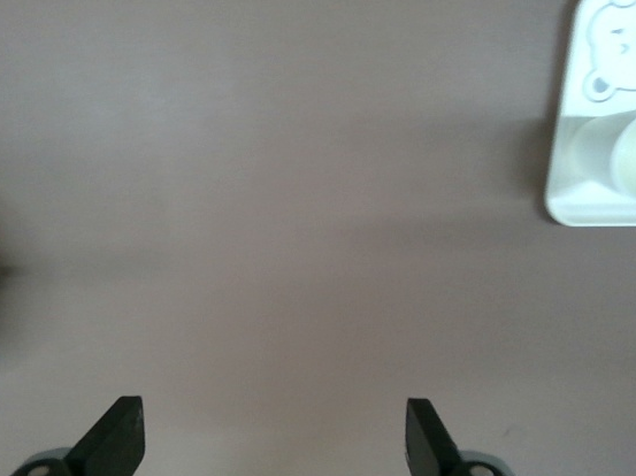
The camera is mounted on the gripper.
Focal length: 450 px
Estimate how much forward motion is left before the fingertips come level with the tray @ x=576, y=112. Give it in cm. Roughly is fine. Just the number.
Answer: 26
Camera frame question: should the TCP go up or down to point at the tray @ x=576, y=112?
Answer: up
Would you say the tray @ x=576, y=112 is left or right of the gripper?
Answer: right
